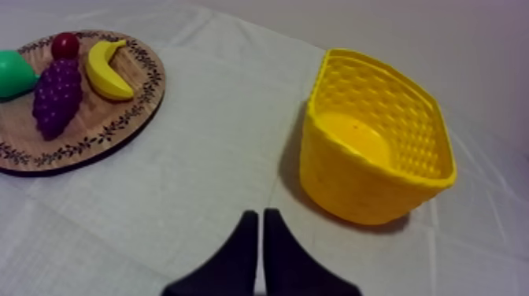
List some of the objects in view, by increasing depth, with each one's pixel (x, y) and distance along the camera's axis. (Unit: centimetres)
- purple toy grapes: [58, 93]; 28.0 cm
- round wooden tray: [100, 127]; 31.0 cm
- yellow toy banana: [102, 77]; 33.0 cm
- red toy fruit: [65, 45]; 35.0 cm
- yellow plastic basket: [375, 146]; 43.8 cm

